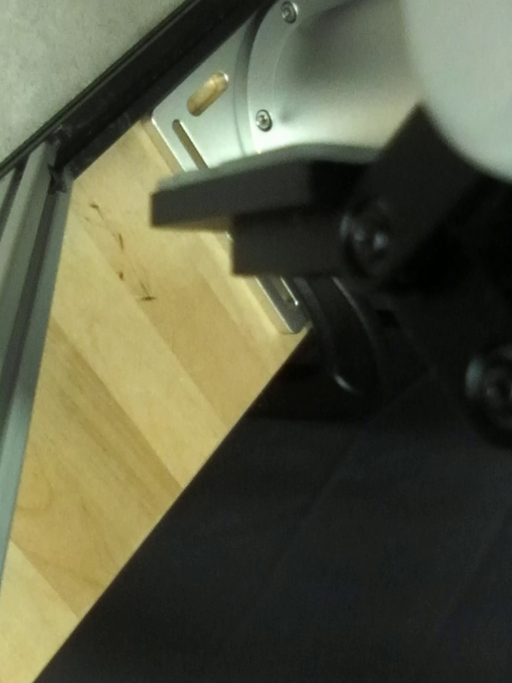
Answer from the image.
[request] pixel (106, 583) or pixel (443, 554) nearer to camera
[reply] I'd say pixel (106, 583).
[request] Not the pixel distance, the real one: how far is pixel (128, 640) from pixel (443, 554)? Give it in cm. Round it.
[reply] Around 15 centimetres, point to point.
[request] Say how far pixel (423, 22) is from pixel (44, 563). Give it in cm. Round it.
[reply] 34 centimetres
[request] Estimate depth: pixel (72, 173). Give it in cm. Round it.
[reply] It's roughly 38 centimetres from the lens.
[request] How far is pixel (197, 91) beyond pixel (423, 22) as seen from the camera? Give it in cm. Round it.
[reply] Something like 37 centimetres.
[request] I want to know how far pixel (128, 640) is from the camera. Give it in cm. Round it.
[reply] Somewhere near 45 centimetres.
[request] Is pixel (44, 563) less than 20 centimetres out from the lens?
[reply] No
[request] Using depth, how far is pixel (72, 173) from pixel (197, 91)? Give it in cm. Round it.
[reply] About 9 centimetres apart.
